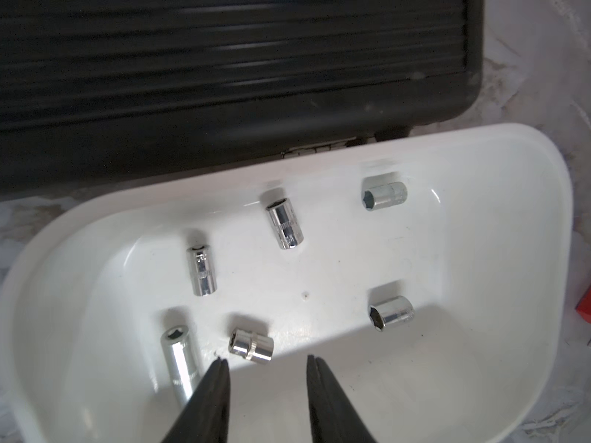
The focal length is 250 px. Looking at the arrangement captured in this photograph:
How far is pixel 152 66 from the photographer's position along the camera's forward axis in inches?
2.85

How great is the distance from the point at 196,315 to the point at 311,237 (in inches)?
3.30

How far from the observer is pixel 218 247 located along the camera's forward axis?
0.142 m

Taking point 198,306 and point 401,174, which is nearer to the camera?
point 198,306

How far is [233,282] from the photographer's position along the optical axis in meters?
0.149

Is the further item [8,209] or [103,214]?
[8,209]

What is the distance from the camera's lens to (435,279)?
0.656 ft

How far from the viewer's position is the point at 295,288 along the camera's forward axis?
163 mm

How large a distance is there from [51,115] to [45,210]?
78 millimetres

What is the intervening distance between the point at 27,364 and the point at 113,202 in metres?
0.060

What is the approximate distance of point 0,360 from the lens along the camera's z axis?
0.064m

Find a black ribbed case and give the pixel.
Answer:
(188,76)

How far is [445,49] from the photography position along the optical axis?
0.340ft

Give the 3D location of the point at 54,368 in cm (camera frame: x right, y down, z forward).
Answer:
(-9.0, 5.2, 8.2)

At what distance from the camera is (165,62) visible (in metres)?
0.073

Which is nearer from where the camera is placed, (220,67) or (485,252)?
(220,67)

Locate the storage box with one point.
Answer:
(568, 214)

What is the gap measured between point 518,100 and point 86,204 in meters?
0.272

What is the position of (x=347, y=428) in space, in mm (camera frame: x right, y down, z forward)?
(12, 47, 60)
